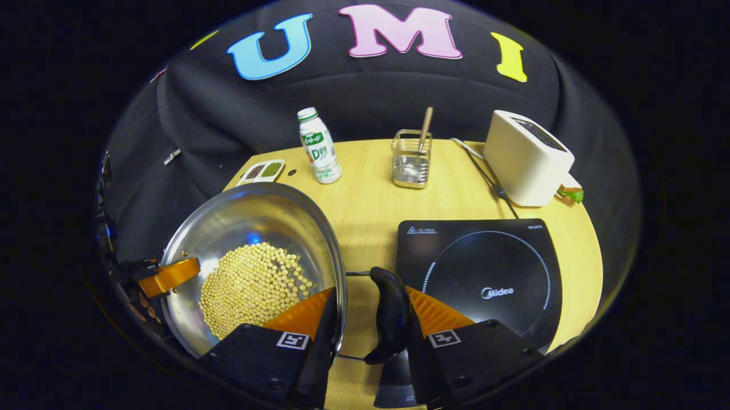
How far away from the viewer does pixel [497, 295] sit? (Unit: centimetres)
16.7 cm
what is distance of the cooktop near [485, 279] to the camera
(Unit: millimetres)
189 mm
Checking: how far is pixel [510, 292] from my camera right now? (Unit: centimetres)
16.1 cm
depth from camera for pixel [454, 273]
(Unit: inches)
8.2 in
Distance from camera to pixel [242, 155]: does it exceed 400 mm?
Yep
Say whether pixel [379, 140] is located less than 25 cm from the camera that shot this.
Nope
